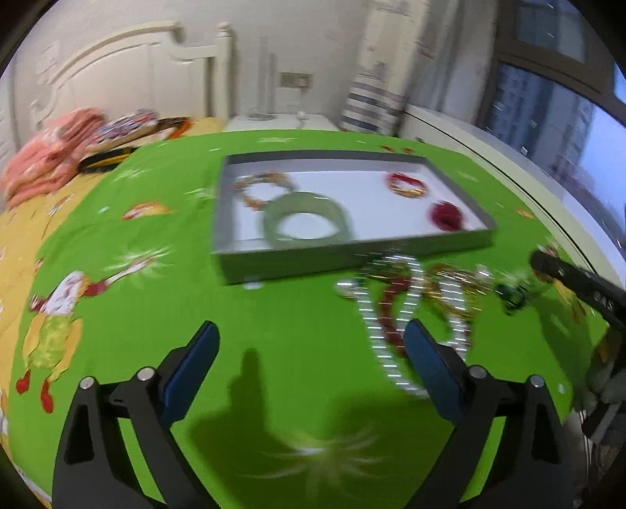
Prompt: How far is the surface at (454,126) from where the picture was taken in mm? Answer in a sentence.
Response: From the viewpoint of this photo, the surface at (454,126) is 549 mm away.

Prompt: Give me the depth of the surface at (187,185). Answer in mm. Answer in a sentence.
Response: Along the camera's viewing axis, the surface at (187,185) is 266 mm out.

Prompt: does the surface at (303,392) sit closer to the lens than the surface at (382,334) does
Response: Yep.

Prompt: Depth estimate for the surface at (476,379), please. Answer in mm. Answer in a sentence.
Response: The camera sees the surface at (476,379) at a depth of 60 mm.

